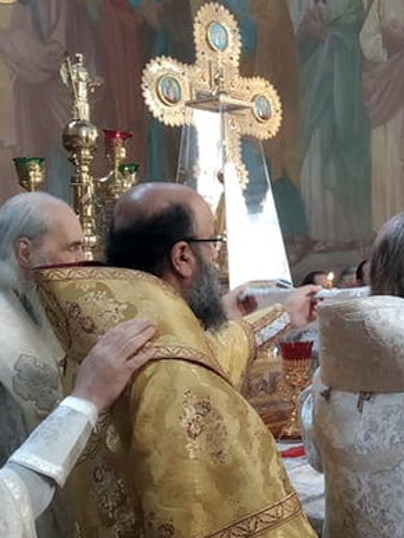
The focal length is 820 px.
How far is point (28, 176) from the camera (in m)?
4.203
